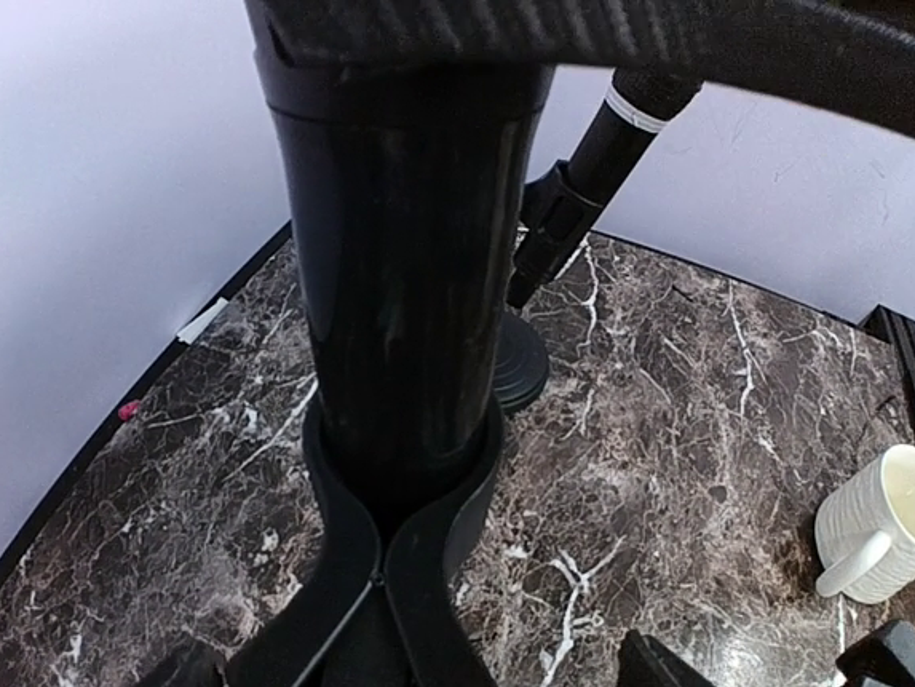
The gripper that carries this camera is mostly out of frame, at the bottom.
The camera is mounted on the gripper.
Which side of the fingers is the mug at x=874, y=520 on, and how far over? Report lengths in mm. Right 314 mm
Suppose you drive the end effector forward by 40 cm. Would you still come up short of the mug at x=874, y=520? Nope
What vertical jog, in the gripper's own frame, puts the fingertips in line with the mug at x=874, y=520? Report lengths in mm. Down 105 mm
